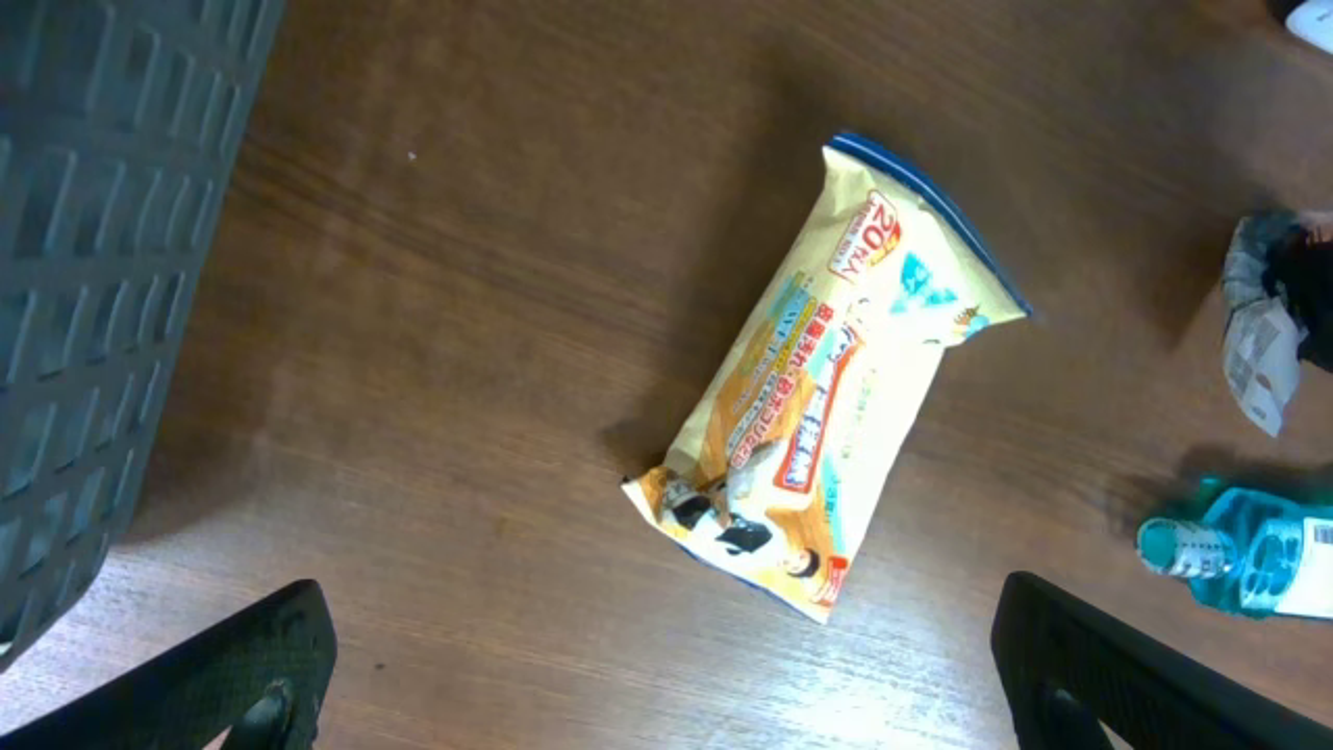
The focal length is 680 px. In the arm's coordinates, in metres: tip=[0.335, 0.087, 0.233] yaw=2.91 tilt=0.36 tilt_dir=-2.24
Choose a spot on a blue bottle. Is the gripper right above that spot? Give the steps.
Blue bottle: at (1252, 555)
Spot straight below the gripper: (590, 378)
Offset right in the image ≈ 0.359 m
Offset up in the image ≈ -0.097 m
Image right, in the arm's axes = (cos(yaw), sin(yaw)) = (cos(2.91), sin(2.91)) = (-0.973, 0.230)
Image up, in the arm's axes = (-sin(yaw), cos(yaw)) = (-0.230, -0.973)
Move = offset right × image right + offset up × image up = 0.359 × (-0.973, 0.230) + (-0.097) × (-0.230, -0.973) = (-0.327, 0.177) m
Goal = tip + move = (0.335, 0.087) + (-0.327, 0.177) = (0.008, 0.264) m
Distance to move = √((-0.327)² + 0.177²) = 0.372 m
Lined up (within 0.02 m)? 0.372 ≥ 0.02, so no
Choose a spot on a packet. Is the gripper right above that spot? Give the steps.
Packet: at (761, 490)
Spot straight below the gripper: (590, 378)
Offset right in the image ≈ 0.071 m
Offset up in the image ≈ -0.042 m
Image right, in the arm's axes = (cos(yaw), sin(yaw)) = (cos(2.91), sin(2.91)) = (-0.973, 0.230)
Image up, in the arm's axes = (-sin(yaw), cos(yaw)) = (-0.230, -0.973)
Move = offset right × image right + offset up × image up = 0.071 × (-0.973, 0.230) + (-0.042) × (-0.230, -0.973) = (-0.059, 0.057) m
Goal = tip + move = (0.335, 0.087) + (-0.059, 0.057) = (0.276, 0.144) m
Distance to move = √((-0.059)² + 0.057²) = 0.082 m
Lined up (within 0.02 m)? 0.082 ≥ 0.02, so no
